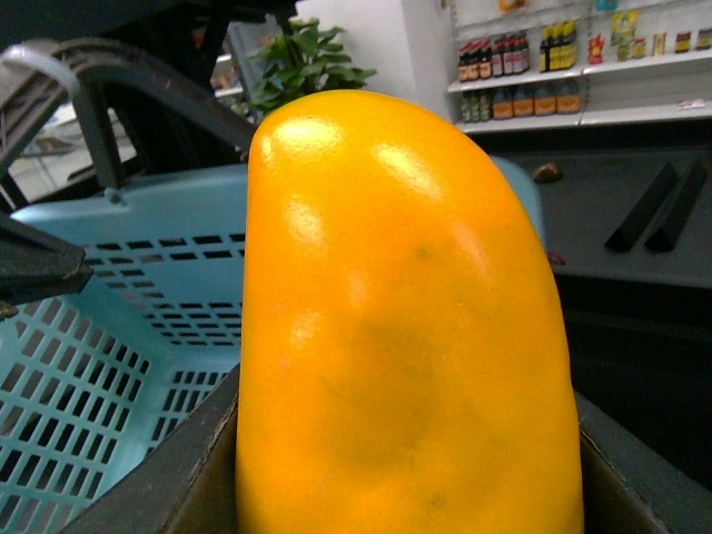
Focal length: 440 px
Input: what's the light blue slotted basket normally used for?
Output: holding or carrying items
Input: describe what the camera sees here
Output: A glossy orange oblong object fills the foreground, with a light blue slotted basket behind it, and a leafy green plant and shelves of bottles and jars in the background.
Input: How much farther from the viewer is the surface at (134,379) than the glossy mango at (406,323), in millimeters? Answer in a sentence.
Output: From the camera, the surface at (134,379) is more distant than the glossy mango at (406,323) by 357 mm.
